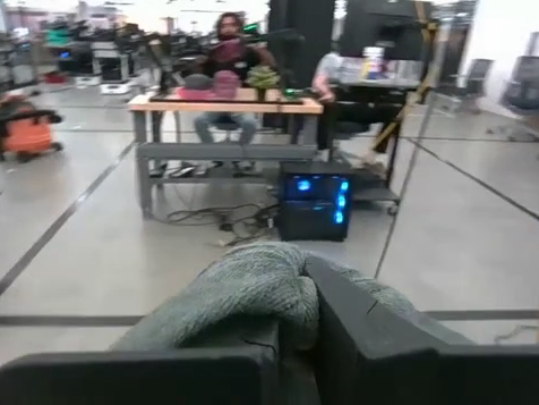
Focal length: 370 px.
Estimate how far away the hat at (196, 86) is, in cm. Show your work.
Real size ≈ 19.5 cm
Edges: (182, 86), (212, 86)
Size in the image = 212 − 182 = 30 px
Distance from the camera = focal length × real size ÷ size in the image = 370 × 19.5 ÷ 30 = 240.5 cm
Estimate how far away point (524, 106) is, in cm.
497.4
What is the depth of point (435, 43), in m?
2.236
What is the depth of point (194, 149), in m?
2.566
